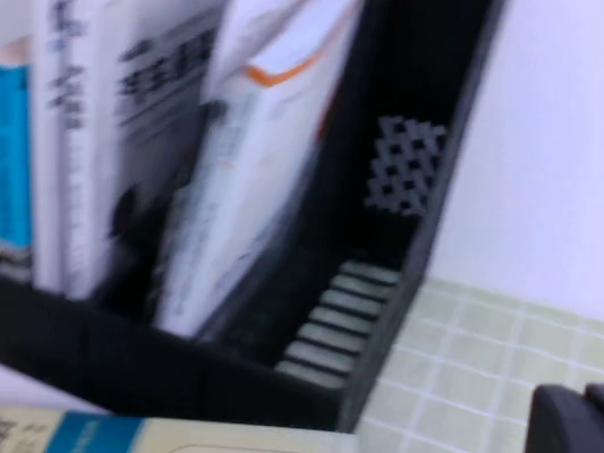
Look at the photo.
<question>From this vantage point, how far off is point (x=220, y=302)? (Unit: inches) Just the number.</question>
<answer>16.7</answer>
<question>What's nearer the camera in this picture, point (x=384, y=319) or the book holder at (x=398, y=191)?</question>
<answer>point (x=384, y=319)</answer>
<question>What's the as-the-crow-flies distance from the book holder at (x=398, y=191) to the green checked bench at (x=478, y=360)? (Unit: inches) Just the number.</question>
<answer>5.6</answer>
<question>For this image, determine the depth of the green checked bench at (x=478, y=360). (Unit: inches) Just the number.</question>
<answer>19.8</answer>
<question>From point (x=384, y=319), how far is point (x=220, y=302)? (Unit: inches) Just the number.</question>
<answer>4.0</answer>
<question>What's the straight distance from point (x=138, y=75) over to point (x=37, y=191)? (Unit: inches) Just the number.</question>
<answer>3.2</answer>
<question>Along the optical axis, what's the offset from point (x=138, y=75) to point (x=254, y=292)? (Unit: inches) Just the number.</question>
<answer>4.9</answer>
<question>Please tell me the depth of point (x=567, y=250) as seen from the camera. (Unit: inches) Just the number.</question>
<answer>20.9</answer>
